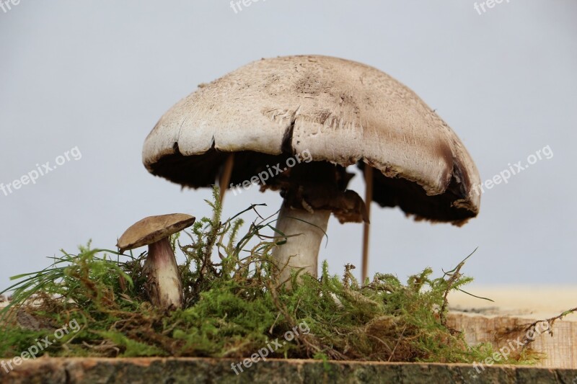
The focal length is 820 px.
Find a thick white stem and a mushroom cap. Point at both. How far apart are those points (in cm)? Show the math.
Thick white stem: at (301, 243), depth ≈ 35.3 cm
Mushroom cap: at (322, 130), depth ≈ 29.6 cm
Offset in the image plane ≈ 4.5 cm
Depth offset = 35.3 - 29.6 = 5.7 cm
Distance = sqrt(offset in the image plane^2 + depth offset^2) = sqrt(4.5^2 + 5.7^2) = 7.3 cm
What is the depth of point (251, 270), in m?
0.31
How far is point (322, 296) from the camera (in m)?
0.32
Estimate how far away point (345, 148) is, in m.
0.30
